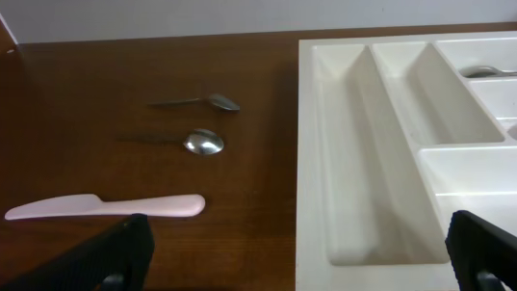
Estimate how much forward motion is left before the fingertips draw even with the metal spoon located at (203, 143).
21.1 cm

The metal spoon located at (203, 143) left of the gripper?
yes

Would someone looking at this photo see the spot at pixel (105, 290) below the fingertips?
yes

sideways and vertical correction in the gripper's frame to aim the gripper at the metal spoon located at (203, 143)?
10.3 cm to the left, 9.5 cm down

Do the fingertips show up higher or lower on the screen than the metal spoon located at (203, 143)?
lower

